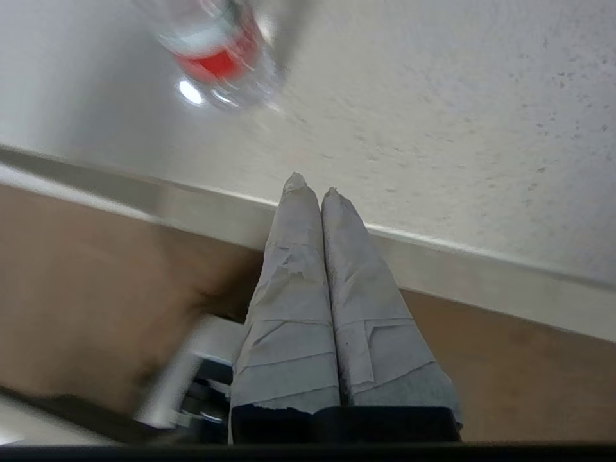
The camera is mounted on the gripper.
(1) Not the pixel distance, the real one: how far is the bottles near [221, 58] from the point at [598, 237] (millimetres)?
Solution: Approximately 258 mm
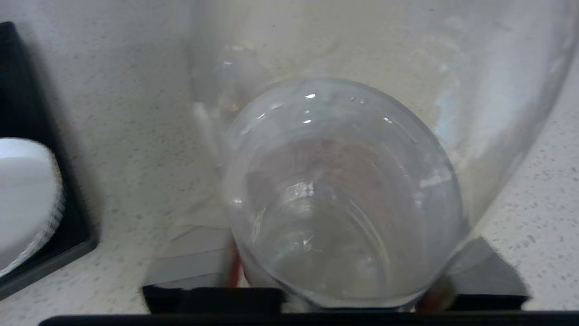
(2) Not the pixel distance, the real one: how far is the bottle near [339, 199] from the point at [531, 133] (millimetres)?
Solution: Approximately 172 mm
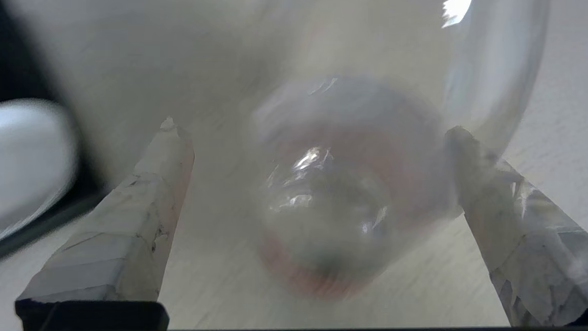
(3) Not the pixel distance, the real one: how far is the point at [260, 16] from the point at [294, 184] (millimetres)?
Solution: Approximately 178 mm
